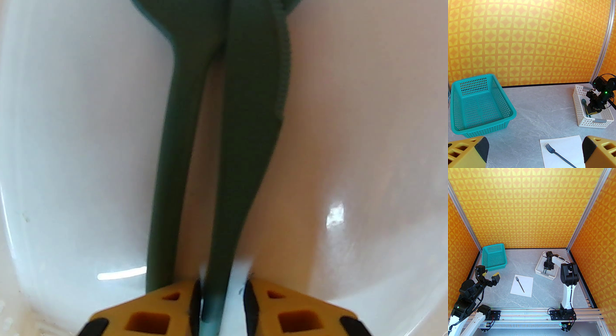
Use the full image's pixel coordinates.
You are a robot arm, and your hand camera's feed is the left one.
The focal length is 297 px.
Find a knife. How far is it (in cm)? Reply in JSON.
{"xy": [251, 92], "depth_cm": 6.2}
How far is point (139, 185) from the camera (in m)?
0.08
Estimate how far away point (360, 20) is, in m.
0.06
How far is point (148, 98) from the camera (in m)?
0.07
